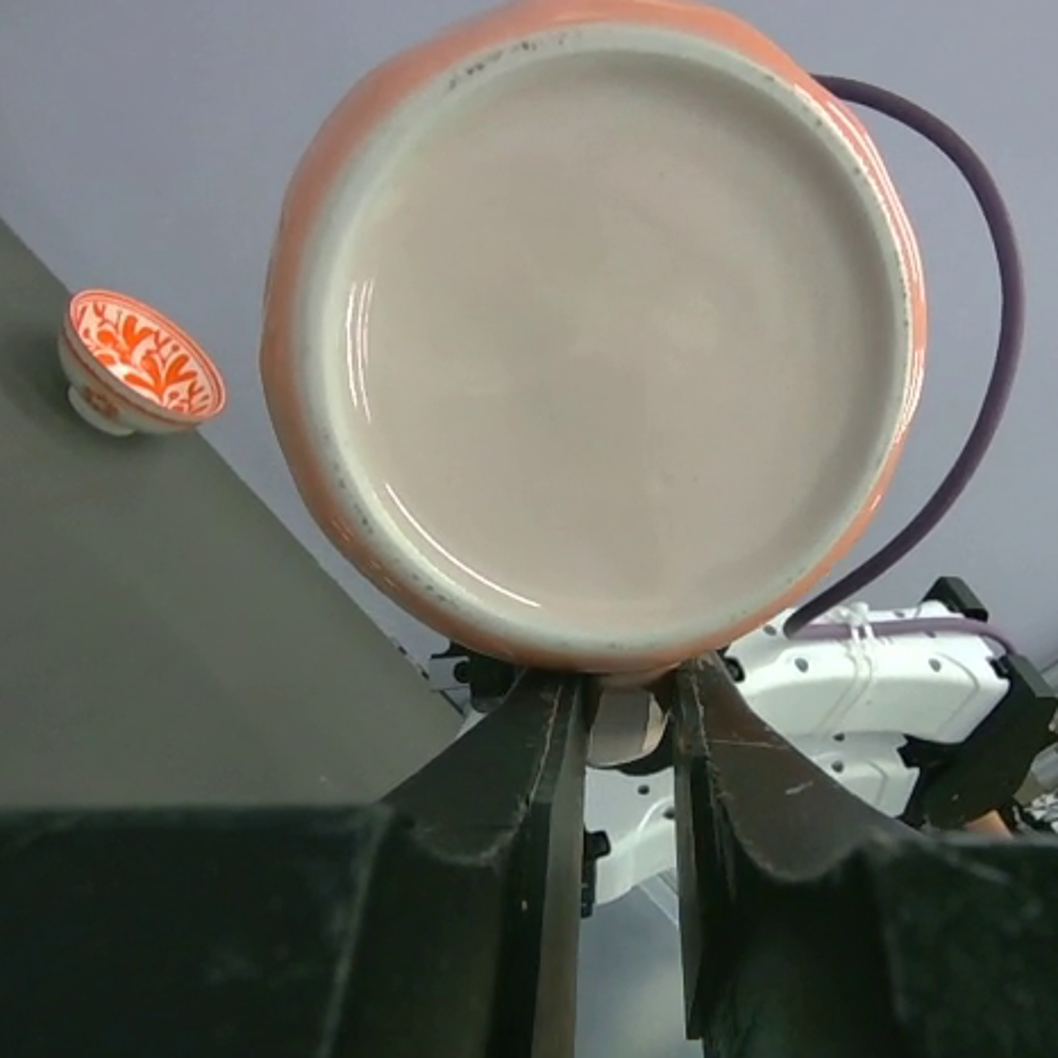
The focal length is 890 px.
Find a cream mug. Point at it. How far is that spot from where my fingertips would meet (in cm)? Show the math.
Where the fingertips would meet: pixel (630, 656), depth ≈ 14.9 cm
Cream mug: pixel (595, 341), depth ≈ 10.2 cm
Ahead = object depth − fingertip depth = 10.2 − 14.9 = -4.7 cm
Right of the fingertips ≈ -0.4 cm
Down from the fingertips ≈ -4.2 cm
Distance = √(ahead² + right² + down²) = √((-4.7)² + (-0.4)² + (-4.2)²) = 6.3 cm
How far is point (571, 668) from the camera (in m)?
0.12
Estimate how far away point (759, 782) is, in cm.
8.4
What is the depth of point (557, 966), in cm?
8.1
